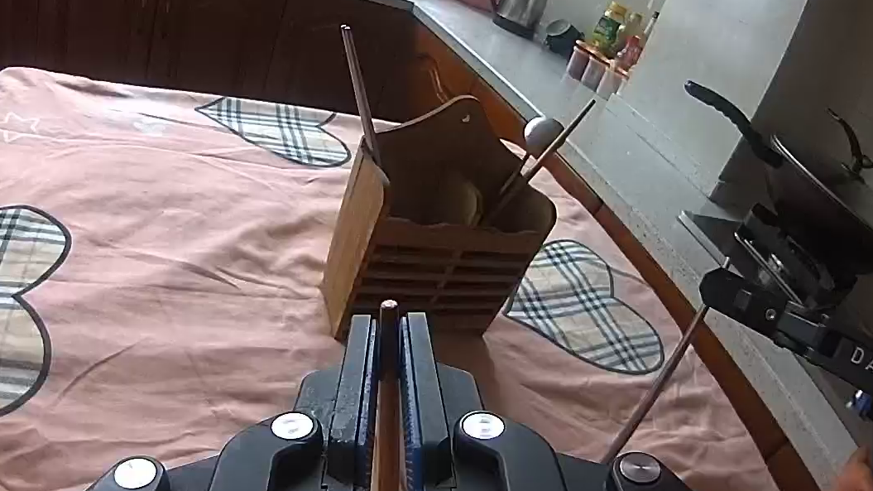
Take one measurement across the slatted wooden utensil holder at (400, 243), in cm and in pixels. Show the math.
Physical size: about 16.7 cm
Opposite edges: (337, 221), (554, 210)
Apparent size = sqrt((554 - 337)^2 + (221 - 210)^2) = 217 px
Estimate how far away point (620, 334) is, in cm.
48.3
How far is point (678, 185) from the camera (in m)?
0.829
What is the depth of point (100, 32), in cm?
120.4
